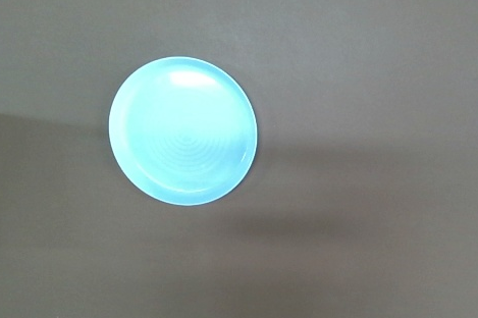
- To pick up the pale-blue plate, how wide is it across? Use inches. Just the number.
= 7.3
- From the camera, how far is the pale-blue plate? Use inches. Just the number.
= 19.9
